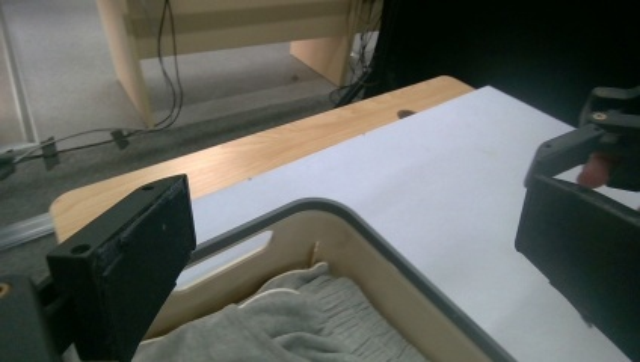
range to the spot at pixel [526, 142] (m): 0.556
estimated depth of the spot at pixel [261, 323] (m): 0.232
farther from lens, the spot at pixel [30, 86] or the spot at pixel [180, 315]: spot at pixel [30, 86]
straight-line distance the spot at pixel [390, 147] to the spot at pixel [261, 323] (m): 0.338
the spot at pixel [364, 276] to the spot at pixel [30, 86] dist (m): 2.248
